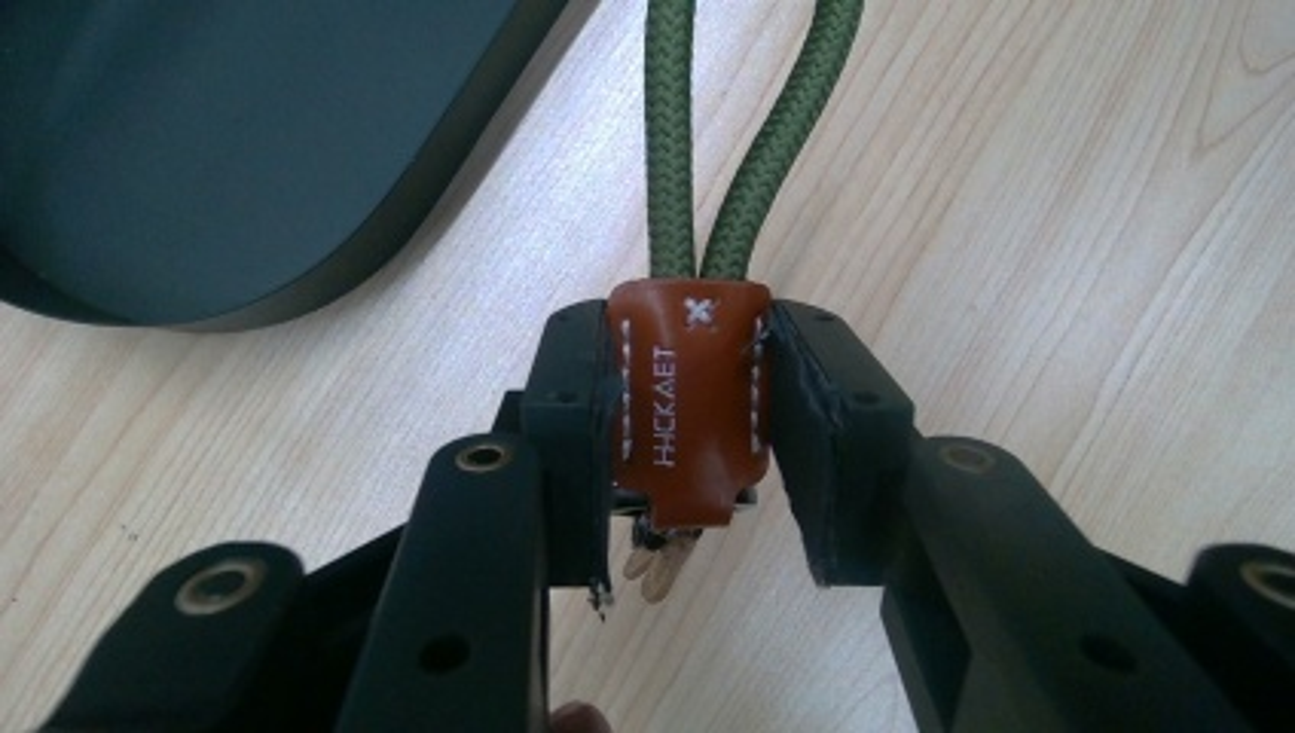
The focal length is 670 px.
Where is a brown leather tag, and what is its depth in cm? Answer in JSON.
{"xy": [688, 450], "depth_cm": 9.6}
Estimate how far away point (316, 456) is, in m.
0.191
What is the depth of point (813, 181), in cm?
19.5
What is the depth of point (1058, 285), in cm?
19.6
